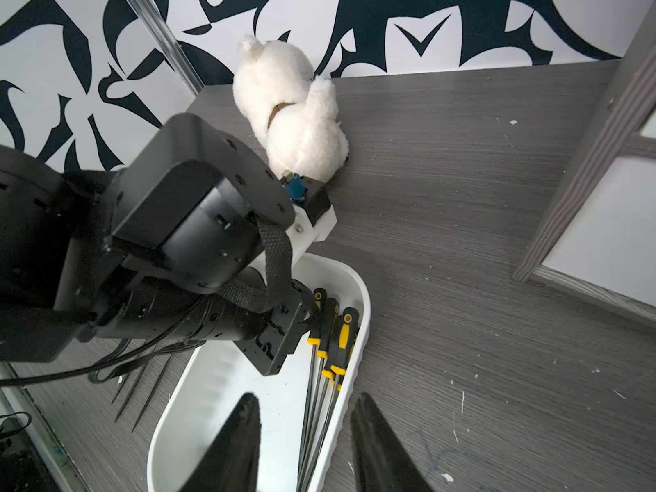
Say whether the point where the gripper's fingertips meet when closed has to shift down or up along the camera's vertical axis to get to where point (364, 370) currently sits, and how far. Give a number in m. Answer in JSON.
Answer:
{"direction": "down", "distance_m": 0.068}

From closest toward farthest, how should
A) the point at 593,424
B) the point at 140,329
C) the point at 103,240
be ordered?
1. the point at 103,240
2. the point at 140,329
3. the point at 593,424

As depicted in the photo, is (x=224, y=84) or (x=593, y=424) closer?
(x=593, y=424)

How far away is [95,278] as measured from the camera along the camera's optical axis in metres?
0.11

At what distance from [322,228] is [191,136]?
14.6 cm

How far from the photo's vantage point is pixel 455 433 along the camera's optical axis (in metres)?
0.24

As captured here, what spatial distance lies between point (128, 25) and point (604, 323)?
0.95 metres

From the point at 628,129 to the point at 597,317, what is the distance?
0.590 ft

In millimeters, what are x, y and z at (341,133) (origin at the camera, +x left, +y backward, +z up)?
(-17, -387, 146)

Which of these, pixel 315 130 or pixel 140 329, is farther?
pixel 315 130

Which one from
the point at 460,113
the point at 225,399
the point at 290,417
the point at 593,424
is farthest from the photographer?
the point at 460,113

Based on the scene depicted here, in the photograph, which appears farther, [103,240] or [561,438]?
[561,438]

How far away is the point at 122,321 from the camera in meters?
0.13

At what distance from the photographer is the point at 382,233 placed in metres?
0.35

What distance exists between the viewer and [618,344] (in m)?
0.24

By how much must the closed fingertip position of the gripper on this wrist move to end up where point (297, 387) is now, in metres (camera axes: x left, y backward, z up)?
(0.027, -0.196, -0.089)

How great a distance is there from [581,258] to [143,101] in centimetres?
86.4

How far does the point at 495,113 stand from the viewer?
1.286ft

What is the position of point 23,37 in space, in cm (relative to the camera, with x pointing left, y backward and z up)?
(55.6, -46.8, 35.6)

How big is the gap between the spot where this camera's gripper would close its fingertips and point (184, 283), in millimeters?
80

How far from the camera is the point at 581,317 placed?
25.5 centimetres

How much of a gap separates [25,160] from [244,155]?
3.74 inches

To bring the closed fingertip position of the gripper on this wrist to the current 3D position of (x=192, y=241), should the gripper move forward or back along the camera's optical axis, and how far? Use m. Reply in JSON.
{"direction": "forward", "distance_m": 0.023}

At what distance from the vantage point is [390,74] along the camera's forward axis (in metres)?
0.52

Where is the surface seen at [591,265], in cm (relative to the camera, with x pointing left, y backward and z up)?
(-19.4, -21.8, -1.4)

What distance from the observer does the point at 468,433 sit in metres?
0.24

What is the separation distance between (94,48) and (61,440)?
694mm
